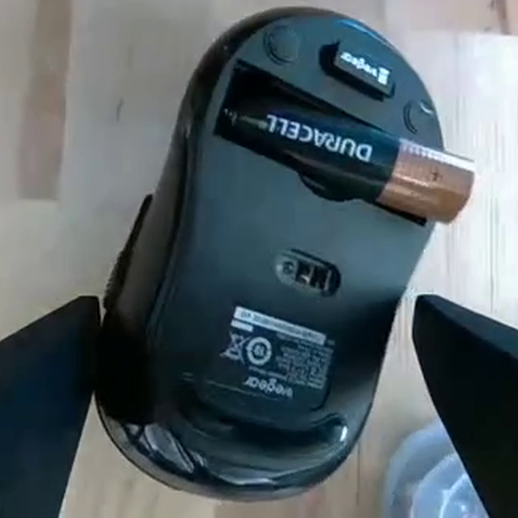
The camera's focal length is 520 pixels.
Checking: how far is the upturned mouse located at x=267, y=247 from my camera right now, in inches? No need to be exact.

About 4 in from the camera.

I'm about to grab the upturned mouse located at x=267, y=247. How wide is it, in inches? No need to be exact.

I'd put it at 2 in.

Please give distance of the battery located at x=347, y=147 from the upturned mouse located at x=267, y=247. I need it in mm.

About 24 mm apart.

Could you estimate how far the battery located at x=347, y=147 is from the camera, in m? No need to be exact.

About 0.09 m from the camera.

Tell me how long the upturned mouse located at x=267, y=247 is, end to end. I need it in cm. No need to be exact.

close to 10 cm

